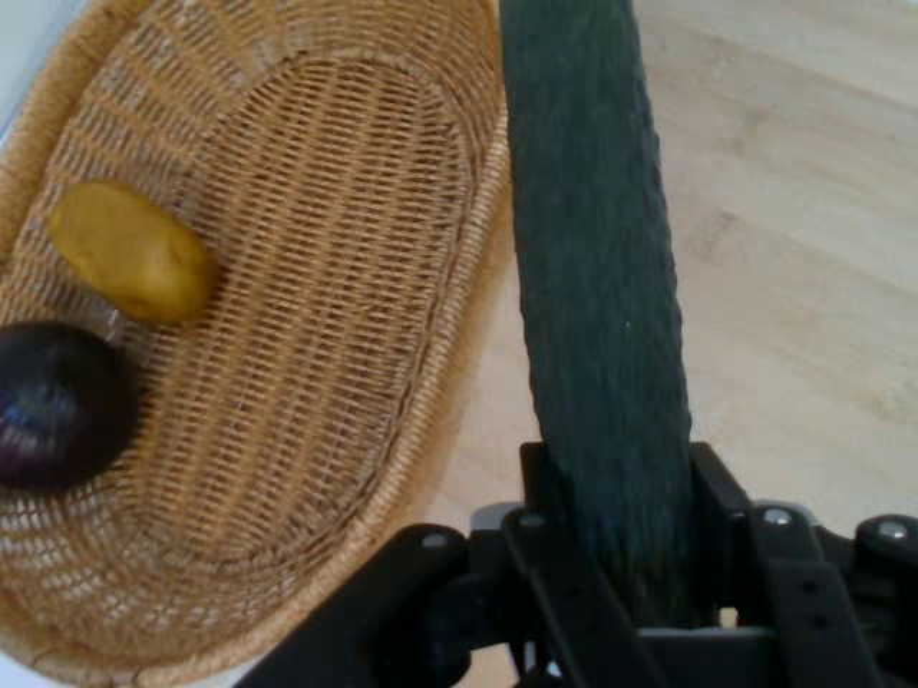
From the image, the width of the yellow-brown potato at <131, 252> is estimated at five centimetres.
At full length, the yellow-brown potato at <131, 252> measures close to nine centimetres.
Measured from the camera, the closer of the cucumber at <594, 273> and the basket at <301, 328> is the cucumber.
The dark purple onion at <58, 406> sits thirty-eight centimetres from the camera.
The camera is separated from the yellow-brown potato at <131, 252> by forty centimetres.
